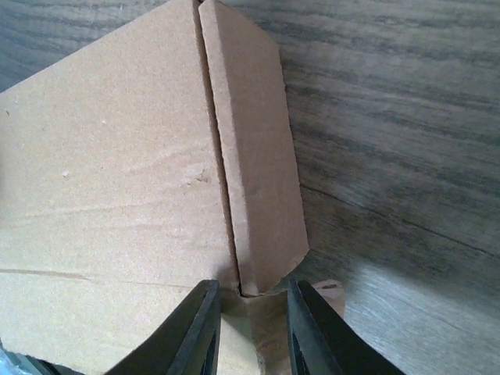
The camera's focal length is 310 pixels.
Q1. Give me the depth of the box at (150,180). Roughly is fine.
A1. ~0.10 m

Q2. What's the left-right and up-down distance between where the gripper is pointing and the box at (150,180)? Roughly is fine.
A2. 0.04 m to the left, 0.03 m up

